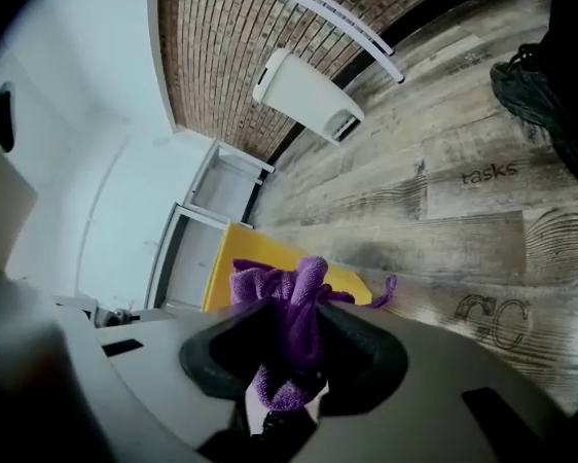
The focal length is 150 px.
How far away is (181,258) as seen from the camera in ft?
5.574

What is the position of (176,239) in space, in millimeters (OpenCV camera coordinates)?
(-1115, 86, 1356)

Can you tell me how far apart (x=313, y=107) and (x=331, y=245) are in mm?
487

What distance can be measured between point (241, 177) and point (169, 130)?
115.7 cm

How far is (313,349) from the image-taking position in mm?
89

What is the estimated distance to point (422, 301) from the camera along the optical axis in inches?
7.53

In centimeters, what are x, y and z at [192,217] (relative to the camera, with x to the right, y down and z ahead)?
(-79.7, -10.8, 117.2)

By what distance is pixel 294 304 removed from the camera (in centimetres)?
9.9

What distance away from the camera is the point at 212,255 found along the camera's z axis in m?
1.876

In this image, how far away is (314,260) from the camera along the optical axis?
111 millimetres

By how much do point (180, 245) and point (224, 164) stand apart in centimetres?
117.6

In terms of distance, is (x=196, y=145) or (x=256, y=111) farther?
(x=196, y=145)

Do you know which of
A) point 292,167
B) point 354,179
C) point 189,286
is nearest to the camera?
point 354,179

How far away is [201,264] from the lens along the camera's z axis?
1810mm

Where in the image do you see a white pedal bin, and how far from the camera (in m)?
(306, 94), 0.417 m

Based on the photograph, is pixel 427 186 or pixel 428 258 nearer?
pixel 428 258

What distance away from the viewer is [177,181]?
5.313 ft

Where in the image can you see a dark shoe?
(558,104)

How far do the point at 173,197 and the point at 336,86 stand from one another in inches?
77.51
